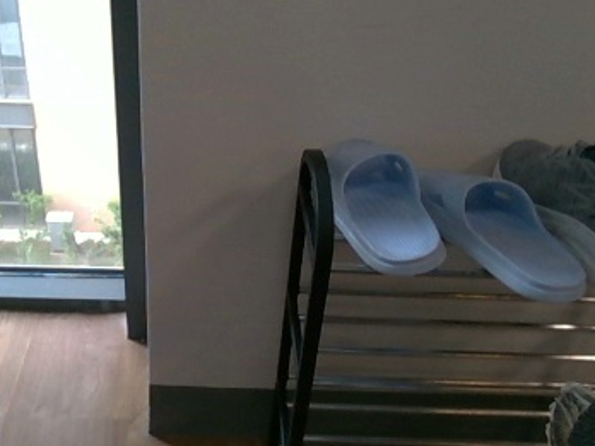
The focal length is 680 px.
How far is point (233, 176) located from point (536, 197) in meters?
0.303

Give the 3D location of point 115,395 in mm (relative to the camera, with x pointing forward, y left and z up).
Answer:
(1077, 297, -283)

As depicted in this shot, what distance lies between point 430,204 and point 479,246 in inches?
3.27

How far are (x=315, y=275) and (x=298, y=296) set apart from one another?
0.209m

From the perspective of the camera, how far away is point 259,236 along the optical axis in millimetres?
792

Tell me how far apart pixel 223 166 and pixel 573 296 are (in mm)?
362

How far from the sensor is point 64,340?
118.3 centimetres

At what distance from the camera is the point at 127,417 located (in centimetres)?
103.9

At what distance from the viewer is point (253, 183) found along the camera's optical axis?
29.67 inches

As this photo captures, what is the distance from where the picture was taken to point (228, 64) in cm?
68.2

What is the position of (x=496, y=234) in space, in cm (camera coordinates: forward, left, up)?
(63.2, -17.4, -1.2)

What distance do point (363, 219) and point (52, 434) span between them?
64.4 centimetres

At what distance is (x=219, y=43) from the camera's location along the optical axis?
2.201 ft

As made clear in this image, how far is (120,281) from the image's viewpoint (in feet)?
4.510

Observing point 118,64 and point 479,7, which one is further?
point 118,64

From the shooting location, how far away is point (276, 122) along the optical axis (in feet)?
2.349

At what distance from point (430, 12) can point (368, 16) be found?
0.058 metres

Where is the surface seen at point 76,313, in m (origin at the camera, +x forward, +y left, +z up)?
(1.267, 0.426, -0.174)

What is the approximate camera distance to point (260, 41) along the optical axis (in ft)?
2.212

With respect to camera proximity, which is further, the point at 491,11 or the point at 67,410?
the point at 67,410
